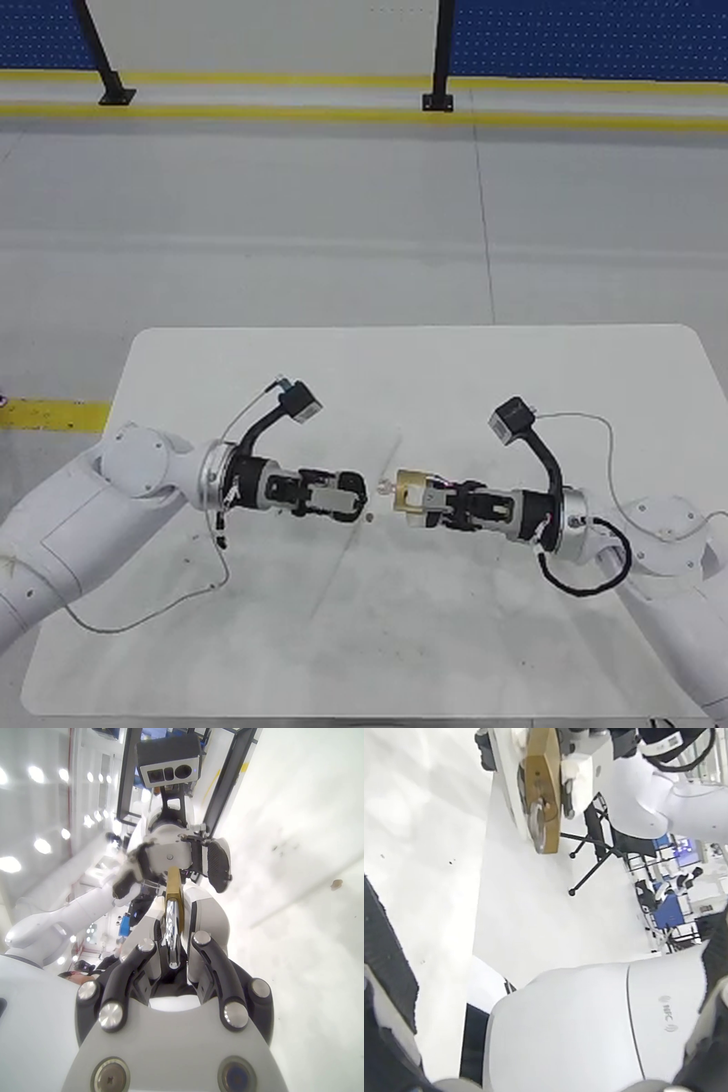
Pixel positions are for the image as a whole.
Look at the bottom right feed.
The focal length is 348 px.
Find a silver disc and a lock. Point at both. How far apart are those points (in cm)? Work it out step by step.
Silver disc: pixel (538, 815), depth: about 13.8 cm
Lock: pixel (540, 779), depth: about 13.0 cm
Difference in the image plane: about 1.2 cm
Depth difference = 13.8 - 13.0 = 0.8 cm
Distance = sqrt(difference in the image plane^2 + depth difference^2) = sqrt(1.2^2 + 0.8^2) = 1.4 cm
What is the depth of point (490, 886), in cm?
176.4
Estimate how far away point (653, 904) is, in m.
5.137
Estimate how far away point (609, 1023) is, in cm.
38.5
